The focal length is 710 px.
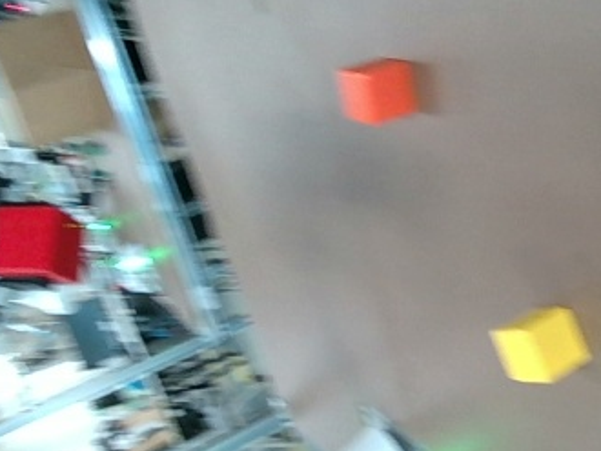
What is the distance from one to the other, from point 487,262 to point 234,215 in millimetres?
858

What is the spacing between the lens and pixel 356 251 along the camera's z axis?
3.097ft

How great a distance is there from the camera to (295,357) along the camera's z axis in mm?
1432

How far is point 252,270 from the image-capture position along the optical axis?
148.8cm

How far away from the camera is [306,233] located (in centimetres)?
109.3

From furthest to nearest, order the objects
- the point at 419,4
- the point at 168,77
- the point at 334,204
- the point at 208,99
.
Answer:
the point at 168,77 > the point at 208,99 > the point at 334,204 > the point at 419,4

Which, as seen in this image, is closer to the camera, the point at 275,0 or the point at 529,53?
the point at 529,53

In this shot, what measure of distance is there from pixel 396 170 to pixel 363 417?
57.1cm

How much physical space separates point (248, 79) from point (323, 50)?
0.919 ft

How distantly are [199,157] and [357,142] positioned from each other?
757mm

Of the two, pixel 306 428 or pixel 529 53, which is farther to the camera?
pixel 306 428

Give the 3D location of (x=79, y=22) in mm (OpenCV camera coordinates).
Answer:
(-651, -607, 2278)

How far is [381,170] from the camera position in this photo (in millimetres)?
789

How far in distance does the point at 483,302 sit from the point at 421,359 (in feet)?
0.696

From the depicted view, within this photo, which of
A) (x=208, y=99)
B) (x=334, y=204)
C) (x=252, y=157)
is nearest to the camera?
(x=334, y=204)

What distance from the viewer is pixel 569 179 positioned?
1.672 ft

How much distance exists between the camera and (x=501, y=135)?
0.567 meters

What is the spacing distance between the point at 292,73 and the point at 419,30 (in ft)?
1.042

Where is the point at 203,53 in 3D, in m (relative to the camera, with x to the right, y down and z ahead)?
(-0.157, -0.287, 1.238)

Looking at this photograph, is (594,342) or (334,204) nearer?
(594,342)

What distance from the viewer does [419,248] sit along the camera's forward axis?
2.535 feet

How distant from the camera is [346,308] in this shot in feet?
3.467

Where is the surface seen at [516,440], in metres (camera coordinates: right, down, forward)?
(0.233, 0.235, 0.729)
